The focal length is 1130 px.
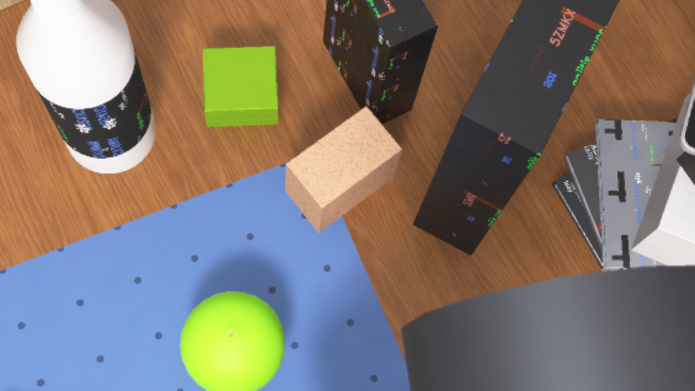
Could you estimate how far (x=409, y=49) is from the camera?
82.8cm

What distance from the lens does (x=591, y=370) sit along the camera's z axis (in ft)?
0.911

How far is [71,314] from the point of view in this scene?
90.7 cm

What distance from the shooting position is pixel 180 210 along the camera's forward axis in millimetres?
937

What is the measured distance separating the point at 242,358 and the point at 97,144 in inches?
7.90

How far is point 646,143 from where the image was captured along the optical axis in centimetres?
94.4

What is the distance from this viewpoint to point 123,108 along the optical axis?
832 mm

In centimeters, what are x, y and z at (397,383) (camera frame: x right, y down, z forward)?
(4.0, 15.0, 90.6)

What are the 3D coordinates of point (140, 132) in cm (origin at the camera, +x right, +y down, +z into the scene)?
(-16.4, -5.0, 89.9)

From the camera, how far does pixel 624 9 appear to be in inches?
39.99

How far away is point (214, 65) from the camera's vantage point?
0.934 meters
